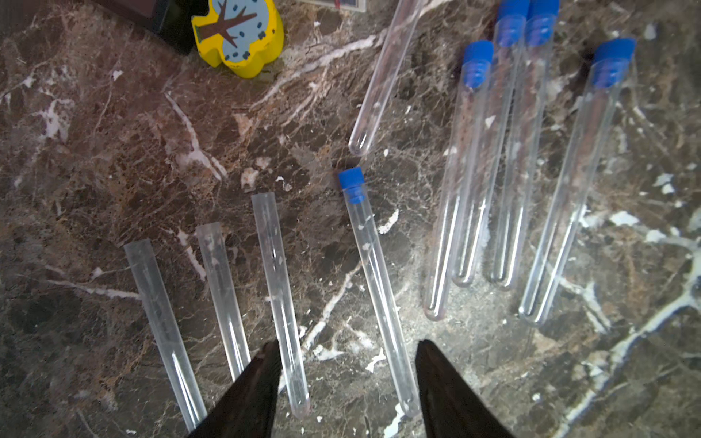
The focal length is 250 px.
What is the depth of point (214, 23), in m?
0.155
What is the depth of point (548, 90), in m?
0.151
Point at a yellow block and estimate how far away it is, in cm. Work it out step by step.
Position in the image: (243, 61)
Edge pixels: (195, 39), (283, 39)
Apparent span = 283 - 195 = 88 px
Physical span: about 5.6 cm
Distance = focal length * physical span / apparent span = 250 * 5.6 / 88 = 15.9 cm
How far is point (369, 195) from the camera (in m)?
0.167
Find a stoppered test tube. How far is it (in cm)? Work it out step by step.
Position in the image: (373, 272)
Edge pixels: (348, 169), (413, 415)
Apparent span = sqrt((413 - 348)^2 + (415 - 169)^2) = 254 px
Physical span: about 16.7 cm
Distance = focal length * physical span / apparent span = 250 * 16.7 / 254 = 16.4 cm
